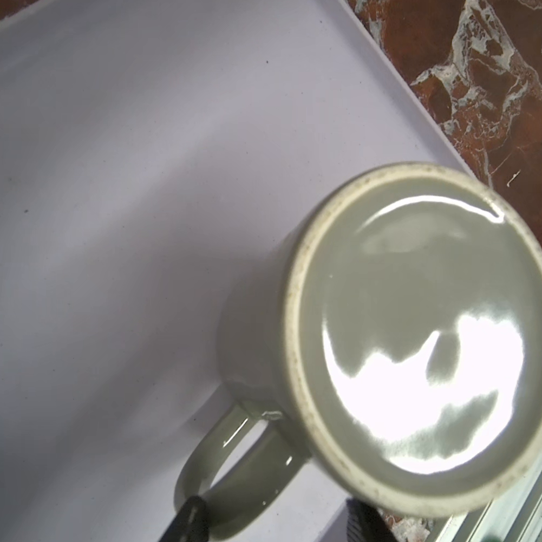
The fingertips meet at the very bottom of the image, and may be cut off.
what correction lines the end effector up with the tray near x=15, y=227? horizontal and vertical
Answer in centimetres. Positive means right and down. -11.5, -4.5
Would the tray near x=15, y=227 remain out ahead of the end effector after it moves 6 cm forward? Yes
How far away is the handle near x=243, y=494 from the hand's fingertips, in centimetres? 1.1
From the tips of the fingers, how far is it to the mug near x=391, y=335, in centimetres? 5.3
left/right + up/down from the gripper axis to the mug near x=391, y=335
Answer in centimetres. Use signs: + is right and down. 2.6, -4.5
